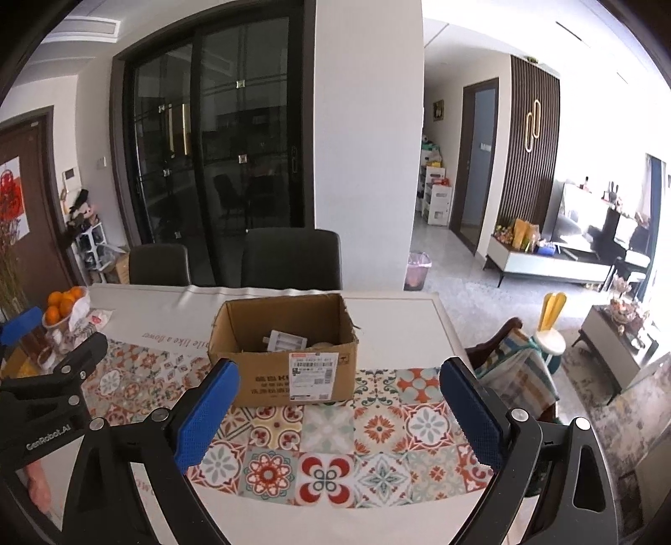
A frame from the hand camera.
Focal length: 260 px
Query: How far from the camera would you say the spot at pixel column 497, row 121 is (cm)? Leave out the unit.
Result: 185.1
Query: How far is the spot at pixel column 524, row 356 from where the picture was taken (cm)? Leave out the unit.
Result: 46.0
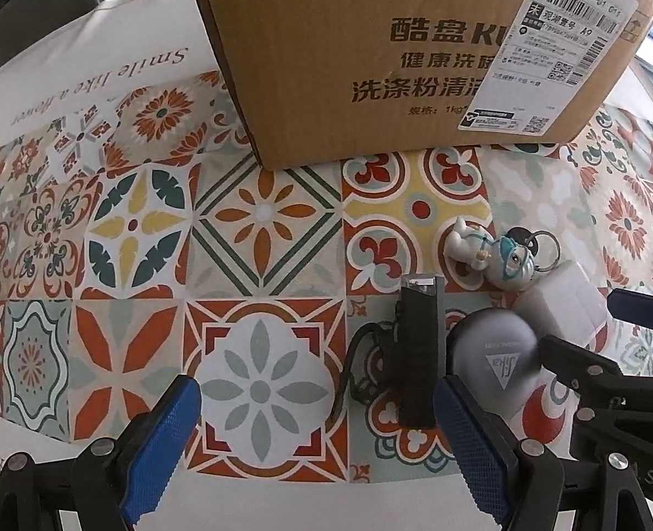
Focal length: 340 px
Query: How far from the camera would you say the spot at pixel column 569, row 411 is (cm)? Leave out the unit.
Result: 15.0
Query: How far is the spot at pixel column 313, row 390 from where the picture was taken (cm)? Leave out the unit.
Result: 16.2
